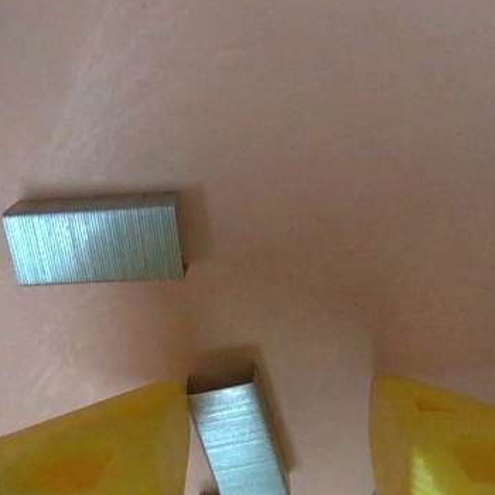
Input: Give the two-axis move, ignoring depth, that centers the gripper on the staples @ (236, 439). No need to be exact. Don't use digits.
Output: left one centimetre, down one centimetre
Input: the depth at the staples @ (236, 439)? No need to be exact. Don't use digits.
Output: ten centimetres
